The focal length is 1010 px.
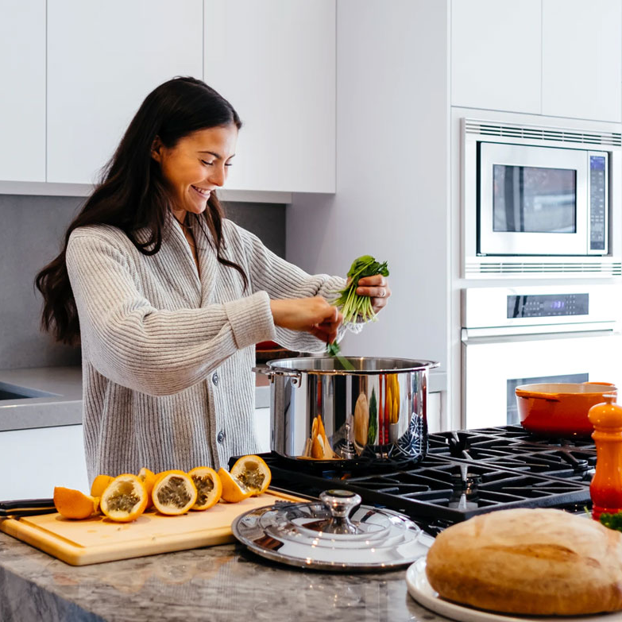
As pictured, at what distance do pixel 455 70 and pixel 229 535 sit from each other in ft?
6.89

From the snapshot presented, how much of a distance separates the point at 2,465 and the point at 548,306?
5.73 ft

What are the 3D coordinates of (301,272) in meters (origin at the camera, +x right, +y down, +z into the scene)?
(-0.02, -0.08, 2.19)

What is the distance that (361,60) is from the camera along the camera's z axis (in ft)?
10.6

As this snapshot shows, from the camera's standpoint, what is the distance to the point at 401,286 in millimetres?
3108

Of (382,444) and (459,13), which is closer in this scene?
(382,444)

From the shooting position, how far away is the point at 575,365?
129 inches

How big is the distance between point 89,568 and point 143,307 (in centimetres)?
61

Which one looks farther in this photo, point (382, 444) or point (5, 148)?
point (5, 148)

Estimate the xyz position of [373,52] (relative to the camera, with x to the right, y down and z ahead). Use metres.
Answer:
(0.20, -0.82, 3.17)

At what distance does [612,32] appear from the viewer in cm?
333

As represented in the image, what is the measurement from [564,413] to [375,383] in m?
0.49

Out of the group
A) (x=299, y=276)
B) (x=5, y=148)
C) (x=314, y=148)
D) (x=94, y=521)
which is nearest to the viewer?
(x=94, y=521)

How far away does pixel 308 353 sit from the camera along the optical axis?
2.39 metres

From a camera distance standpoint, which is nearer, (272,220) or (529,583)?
(529,583)

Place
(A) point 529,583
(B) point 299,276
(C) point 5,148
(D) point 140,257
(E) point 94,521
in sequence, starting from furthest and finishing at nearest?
(C) point 5,148 → (B) point 299,276 → (D) point 140,257 → (E) point 94,521 → (A) point 529,583

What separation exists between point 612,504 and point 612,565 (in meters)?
0.27

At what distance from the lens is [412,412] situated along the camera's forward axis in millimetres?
1400

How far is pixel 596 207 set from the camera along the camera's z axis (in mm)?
3330

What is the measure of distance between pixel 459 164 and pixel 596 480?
1.93 meters

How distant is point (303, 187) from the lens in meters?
3.27

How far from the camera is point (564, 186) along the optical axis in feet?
10.6

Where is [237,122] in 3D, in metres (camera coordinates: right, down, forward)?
(-0.14, -0.36, 1.93)
